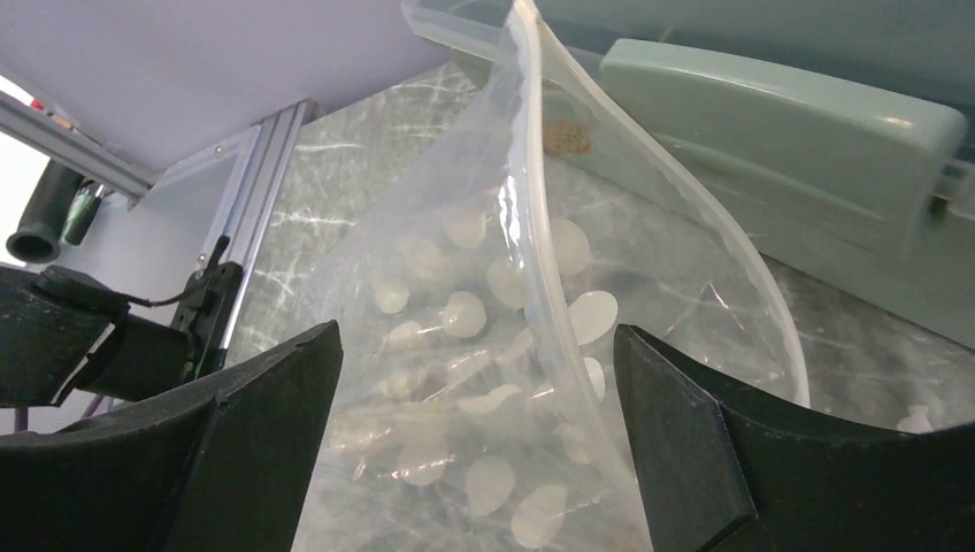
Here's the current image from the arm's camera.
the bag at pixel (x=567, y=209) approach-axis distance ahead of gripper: 5.7 inches
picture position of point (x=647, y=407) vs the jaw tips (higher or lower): lower
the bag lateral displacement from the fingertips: 1.9 inches to the right
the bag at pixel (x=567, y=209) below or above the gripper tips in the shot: above
